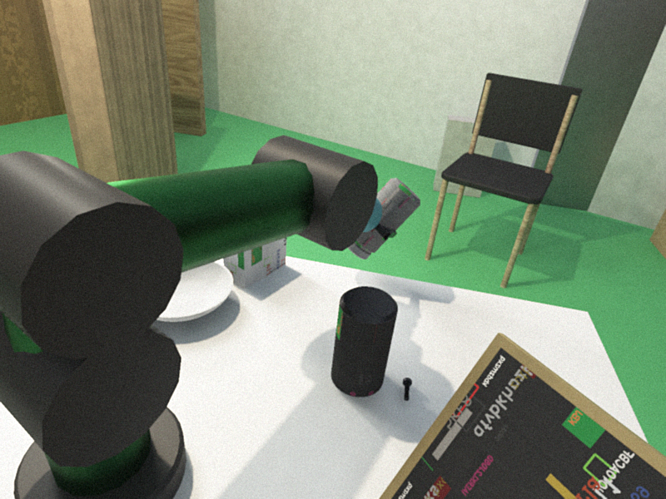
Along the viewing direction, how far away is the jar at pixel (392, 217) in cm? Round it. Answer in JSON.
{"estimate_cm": 69}
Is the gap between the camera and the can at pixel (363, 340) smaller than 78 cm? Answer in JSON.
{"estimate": true}
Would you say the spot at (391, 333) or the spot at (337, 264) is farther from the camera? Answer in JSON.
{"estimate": "spot at (337, 264)"}
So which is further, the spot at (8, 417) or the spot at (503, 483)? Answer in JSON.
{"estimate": "spot at (8, 417)"}
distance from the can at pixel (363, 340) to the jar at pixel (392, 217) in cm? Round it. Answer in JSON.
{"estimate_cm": 26}
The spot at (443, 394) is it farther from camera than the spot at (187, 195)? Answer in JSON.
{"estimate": true}
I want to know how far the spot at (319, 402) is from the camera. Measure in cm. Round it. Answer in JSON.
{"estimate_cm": 53}
